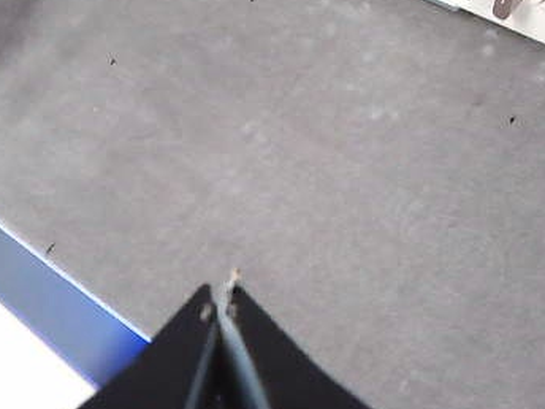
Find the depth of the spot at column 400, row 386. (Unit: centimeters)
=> 43.7 centimeters.
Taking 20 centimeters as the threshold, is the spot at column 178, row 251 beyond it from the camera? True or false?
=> True.
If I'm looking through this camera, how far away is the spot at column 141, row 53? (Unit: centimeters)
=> 56.1 centimeters.
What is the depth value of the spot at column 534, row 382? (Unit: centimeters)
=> 42.4 centimeters.
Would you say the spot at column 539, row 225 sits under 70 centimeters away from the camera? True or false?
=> True.
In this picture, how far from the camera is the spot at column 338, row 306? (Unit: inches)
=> 18.1 inches.
